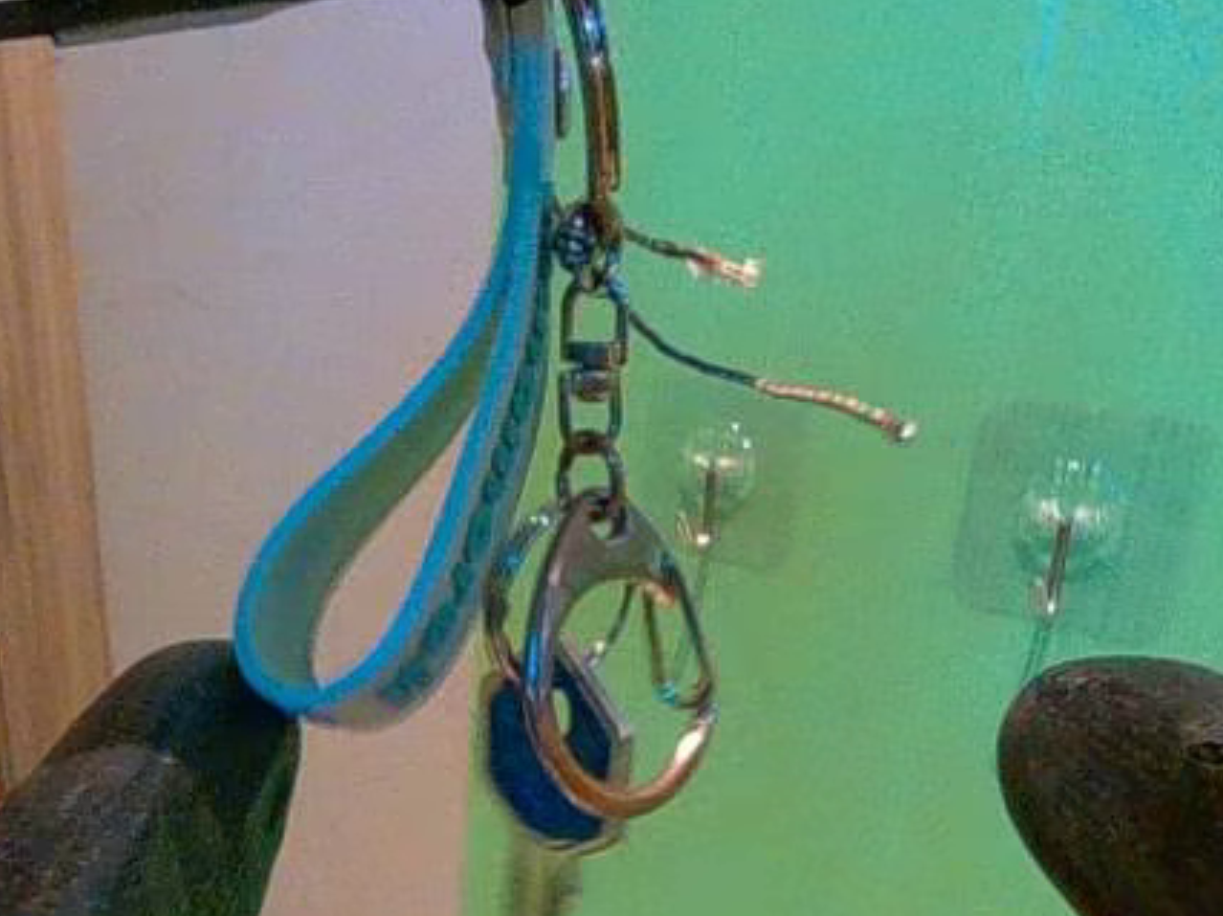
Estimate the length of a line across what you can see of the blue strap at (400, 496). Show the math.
True size ≈ 5.9 cm
Edge pixels: (312, 717), (553, 118)
Apparent size = √((553 − 312)² + (717 − 118)²) = 646 px
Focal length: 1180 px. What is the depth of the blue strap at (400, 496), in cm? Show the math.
Depth = focal length × true size ÷ apparent size = 1180 × 5.9 ÷ 646 = 10.8 cm
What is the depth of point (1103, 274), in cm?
27.6
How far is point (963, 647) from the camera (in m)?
0.32
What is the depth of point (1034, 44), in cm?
27.8
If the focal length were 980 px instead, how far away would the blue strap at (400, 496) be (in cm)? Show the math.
Depth = focal length × true size ÷ apparent size = 980 × 5.9 ÷ 646 = 9.0 cm
